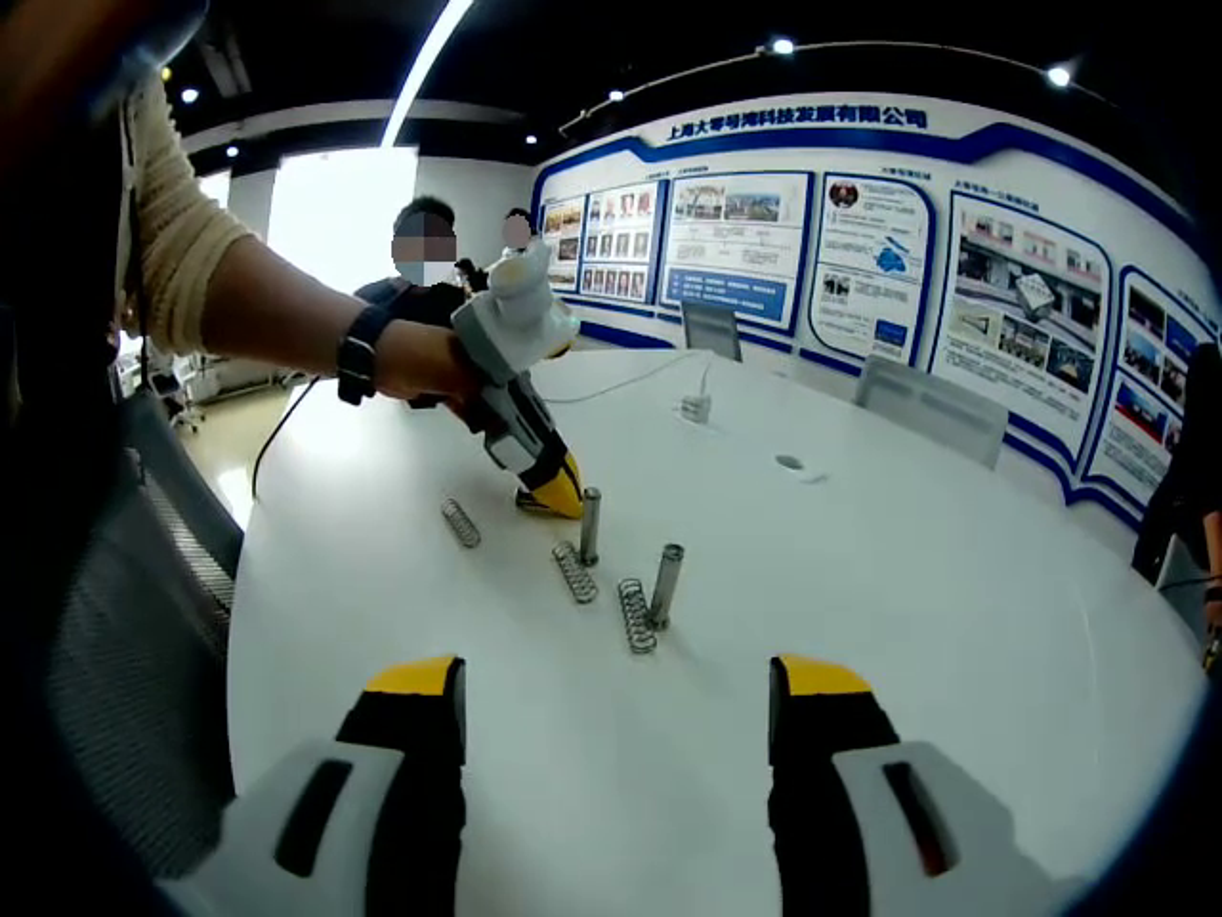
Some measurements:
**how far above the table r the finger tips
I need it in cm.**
7.3 cm

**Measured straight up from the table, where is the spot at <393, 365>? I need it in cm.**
12.9 cm

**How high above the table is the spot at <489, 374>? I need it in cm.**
12.1 cm

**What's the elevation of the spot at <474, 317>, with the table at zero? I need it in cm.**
16.0 cm

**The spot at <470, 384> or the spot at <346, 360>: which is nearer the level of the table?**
The spot at <470, 384>

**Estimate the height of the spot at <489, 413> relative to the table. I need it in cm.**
9.6 cm

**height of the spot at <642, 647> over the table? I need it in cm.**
0.0 cm

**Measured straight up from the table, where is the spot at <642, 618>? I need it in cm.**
0.0 cm

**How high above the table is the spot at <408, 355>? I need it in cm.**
13.5 cm

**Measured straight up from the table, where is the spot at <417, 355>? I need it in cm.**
13.4 cm

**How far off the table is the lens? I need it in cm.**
18.3 cm

